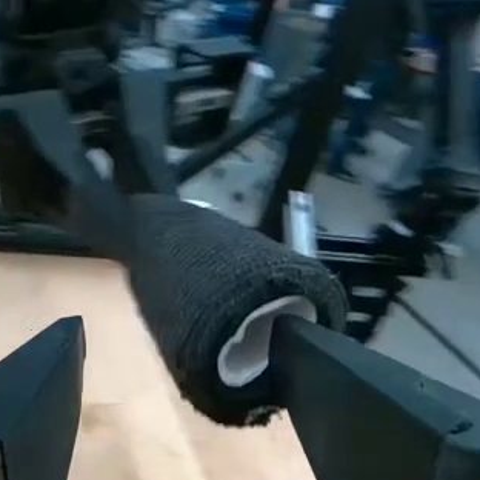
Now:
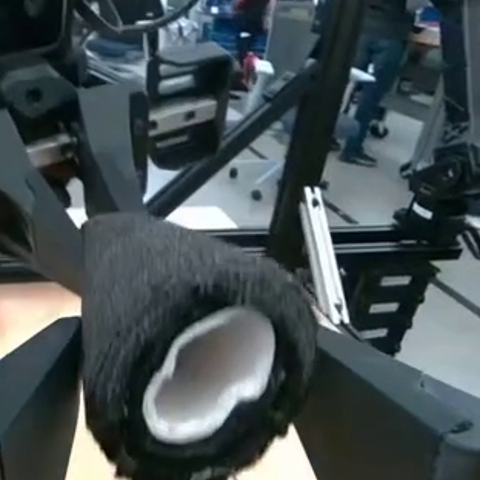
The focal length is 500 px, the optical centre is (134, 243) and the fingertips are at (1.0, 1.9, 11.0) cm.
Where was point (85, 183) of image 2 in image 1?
[115, 161]
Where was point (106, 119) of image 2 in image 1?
[144, 103]
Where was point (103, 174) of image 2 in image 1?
[140, 156]
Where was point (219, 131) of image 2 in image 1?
[227, 122]
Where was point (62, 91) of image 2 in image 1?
[106, 73]
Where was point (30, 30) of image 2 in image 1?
[68, 10]
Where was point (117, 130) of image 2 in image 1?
[153, 114]
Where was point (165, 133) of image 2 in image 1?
[180, 113]
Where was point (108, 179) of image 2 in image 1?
[145, 161]
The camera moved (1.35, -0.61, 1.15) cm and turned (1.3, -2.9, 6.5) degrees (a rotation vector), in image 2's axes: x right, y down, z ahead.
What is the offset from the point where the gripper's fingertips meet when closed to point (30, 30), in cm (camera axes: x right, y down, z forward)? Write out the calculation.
Match in image 1: (68, 10)
Lens distortion: small
Corrected for the turn = (68, 10) rotated by (-1.3, 2.9, -6.5) degrees = (69, 32)
Shift in x = 69 - 30 = 39 px
Pixels from centre = 69 - 134 = -65 px
Depth = (focal length * move right - pixels from centre * move ahead) / shift = (500 * 1.35 - (-65) * 1.15) / 39 = (675 - (-74.75)) / 39 = 749.75 / 39 = 19.2 cm
Right of the camera: about -4.1 cm
Down from the camera: about -8.3 cm
Offset = (right, down, depth) - fingertips = (-4.1, -8.3, 19.2) - (1.0, 1.9, 11.0) = (-5.1, -10.2, 8.2) cm
Between the fingers? no
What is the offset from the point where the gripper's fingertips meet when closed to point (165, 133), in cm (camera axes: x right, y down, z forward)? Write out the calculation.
Match in image 1: (180, 113)
Lens distortion: small
Corrected for the turn = (180, 113) rotated by (-1.3, 2.9, -6.5) degrees = (191, 119)
Shift in x = 191 - 165 = 26 px
Pixels from centre = 191 - 134 = 57 px
Depth = (focal length * move right - pixels from centre * move ahead) / shift = (500 * 1.35 - 57 * 1.15) / 26 = (675 - 65.55) / 26 = 609.45 / 26 = 23.4 cm
Right of the camera = (x - centre x) * depth / focal length = (165 - 134) * 23.4 / 500 = 1.5 cm
Down from the camera = (y - centre y) * depth / focal length = (133 - 243) * 23.4 / 500 = -5.1 cm
Offset = (right, down, depth) - fingertips = (1.5, -5.1, 23.4) - (1.0, 1.9, 11.0) = (0.5, -7.0, 12.4) cm
Between the fingers? no
